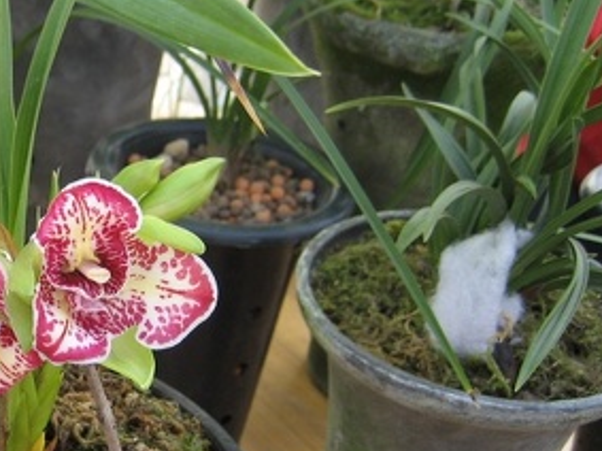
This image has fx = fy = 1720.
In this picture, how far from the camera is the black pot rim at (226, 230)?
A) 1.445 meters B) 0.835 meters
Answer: B) 0.835 meters
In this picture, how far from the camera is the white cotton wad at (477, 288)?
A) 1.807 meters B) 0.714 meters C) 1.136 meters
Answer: B) 0.714 meters
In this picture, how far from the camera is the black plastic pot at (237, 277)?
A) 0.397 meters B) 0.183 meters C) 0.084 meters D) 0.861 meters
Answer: D) 0.861 meters
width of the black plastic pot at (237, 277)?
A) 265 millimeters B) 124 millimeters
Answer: B) 124 millimeters
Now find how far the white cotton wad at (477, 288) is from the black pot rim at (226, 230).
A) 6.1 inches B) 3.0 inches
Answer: A) 6.1 inches
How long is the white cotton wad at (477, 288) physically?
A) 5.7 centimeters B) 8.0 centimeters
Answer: A) 5.7 centimeters
